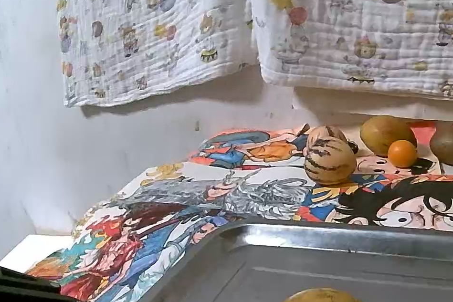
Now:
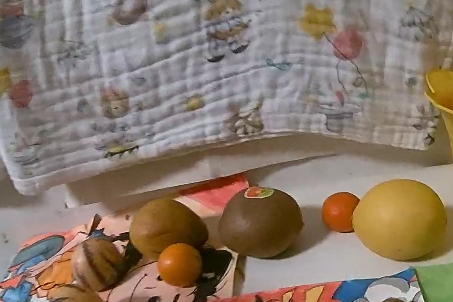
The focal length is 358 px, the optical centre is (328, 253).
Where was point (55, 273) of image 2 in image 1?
[269, 151]
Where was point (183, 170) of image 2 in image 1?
[396, 107]
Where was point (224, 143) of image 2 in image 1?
[433, 96]
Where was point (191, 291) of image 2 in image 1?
[408, 170]
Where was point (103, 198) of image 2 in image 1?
[326, 109]
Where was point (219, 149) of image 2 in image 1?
[427, 100]
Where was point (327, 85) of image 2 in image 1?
out of view
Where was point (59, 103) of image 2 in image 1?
[324, 33]
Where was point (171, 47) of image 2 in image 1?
[414, 27]
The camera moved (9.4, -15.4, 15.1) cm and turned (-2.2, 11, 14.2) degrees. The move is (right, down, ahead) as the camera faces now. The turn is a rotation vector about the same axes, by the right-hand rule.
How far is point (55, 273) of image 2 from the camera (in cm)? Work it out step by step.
Same point in image 1: (269, 151)
Lens distortion: too large to triangulate
Estimated depth ≈ 31.7 cm
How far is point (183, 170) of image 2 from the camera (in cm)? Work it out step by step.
Same point in image 1: (396, 107)
Lens distortion: too large to triangulate
Estimated depth ≈ 32.5 cm
